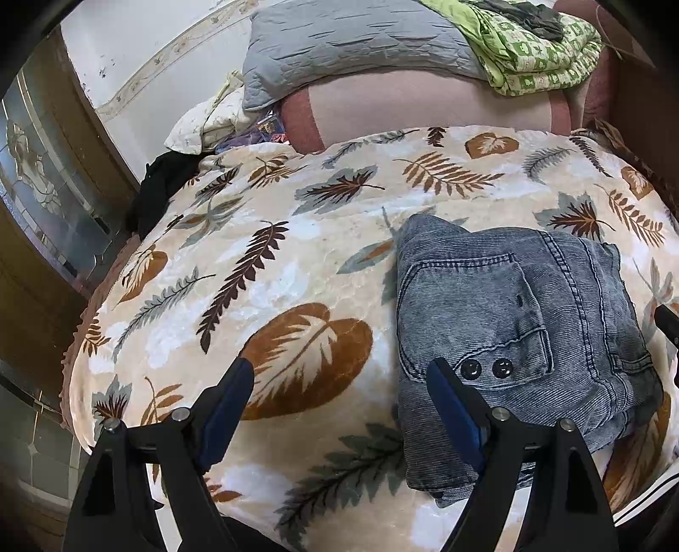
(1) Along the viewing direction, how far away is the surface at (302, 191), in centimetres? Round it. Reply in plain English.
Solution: The estimated depth of the surface at (302, 191) from the camera is 44 centimetres.
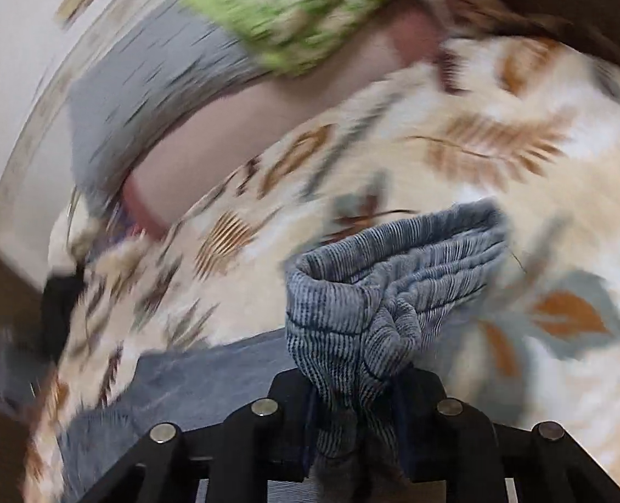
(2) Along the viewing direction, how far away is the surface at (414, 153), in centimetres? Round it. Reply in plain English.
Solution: The estimated depth of the surface at (414, 153) from the camera is 35 centimetres.
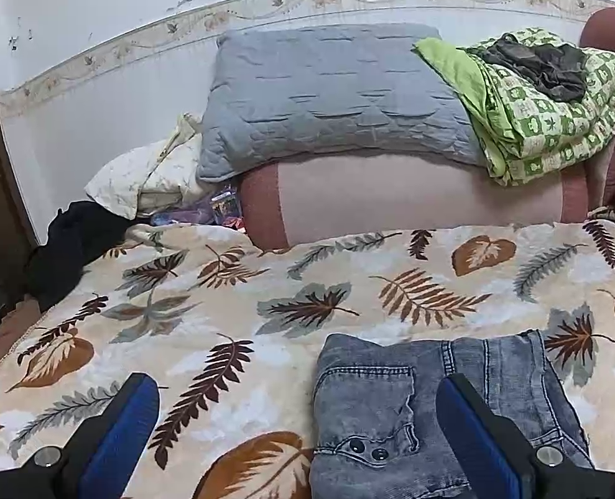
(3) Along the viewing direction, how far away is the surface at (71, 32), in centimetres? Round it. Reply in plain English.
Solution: The estimated depth of the surface at (71, 32) from the camera is 90 centimetres.
